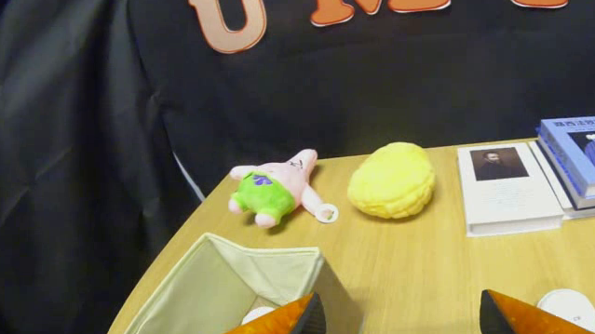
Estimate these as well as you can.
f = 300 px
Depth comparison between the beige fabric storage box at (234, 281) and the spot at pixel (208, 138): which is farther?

spot at pixel (208, 138)

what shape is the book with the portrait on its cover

rectangular block

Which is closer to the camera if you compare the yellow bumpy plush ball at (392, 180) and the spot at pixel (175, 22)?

yellow bumpy plush ball at (392, 180)

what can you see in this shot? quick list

A pink and green plush toy, a yellow plush, some books, a fabric bin, a white round object and orange gripper tips.

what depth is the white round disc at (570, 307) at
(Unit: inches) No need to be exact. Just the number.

8

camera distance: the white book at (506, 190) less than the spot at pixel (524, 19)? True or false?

true

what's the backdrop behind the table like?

It's a black sheet-like backdrop with orange letters on it.

